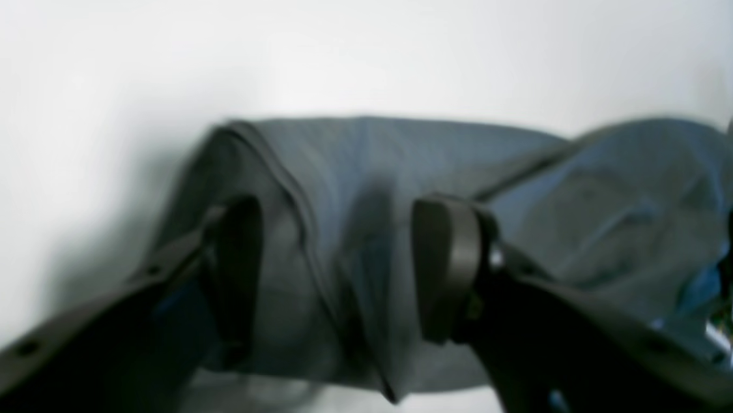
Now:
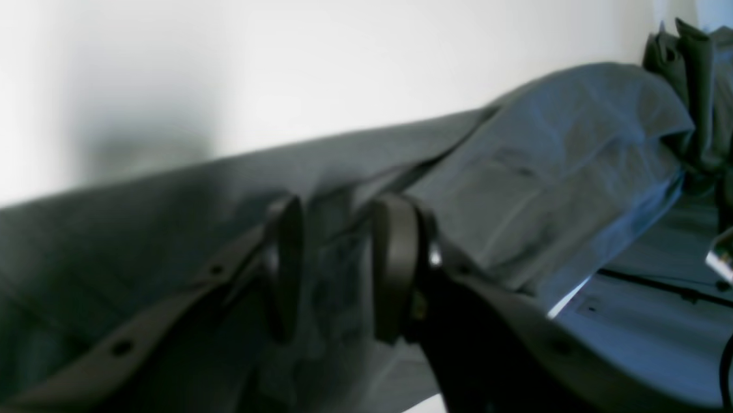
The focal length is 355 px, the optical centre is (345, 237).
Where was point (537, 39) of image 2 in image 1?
[642, 82]
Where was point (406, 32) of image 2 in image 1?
[533, 51]
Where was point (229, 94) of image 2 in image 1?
[388, 68]
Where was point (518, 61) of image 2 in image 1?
[622, 97]
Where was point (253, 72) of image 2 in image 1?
[410, 54]
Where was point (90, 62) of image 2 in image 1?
[302, 20]
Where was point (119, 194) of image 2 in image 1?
[298, 122]
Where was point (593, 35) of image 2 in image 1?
[693, 91]
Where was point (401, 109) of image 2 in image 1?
[515, 114]
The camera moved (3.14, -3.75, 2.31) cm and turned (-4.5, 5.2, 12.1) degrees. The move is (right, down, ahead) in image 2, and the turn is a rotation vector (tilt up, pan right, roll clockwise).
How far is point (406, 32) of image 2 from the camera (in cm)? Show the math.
In image 1: (533, 51)
Lens distortion: small
Corrected for the turn = (533, 51) rotated by (4.5, -5.2, -12.1) degrees = (456, -11)
Shift in x = 456 - 406 = 50 px
Pixels from centre = 456 - 345 = 111 px
Depth = (focal length * move right - pixels from centre * move ahead) / shift = (355 * 3.14 - 111 * 2.31) / 50 = (1114.7 - 256.41) / 50 = 858.29 / 50 = 17.2 cm
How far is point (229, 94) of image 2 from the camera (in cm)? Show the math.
In image 1: (388, 68)
Lens distortion: small
Corrected for the turn = (388, 68) rotated by (4.5, -5.2, -12.1) degrees = (316, 31)
Shift in x = 316 - 229 = 87 px
Pixels from centre = 316 - 345 = -29 px
Depth = (focal length * move right - pixels from centre * move ahead) / shift = (355 * 3.14 - (-29) * 2.31) / 87 = (1114.7 - (-66.99)) / 87 = 1181.69 / 87 = 13.6 cm
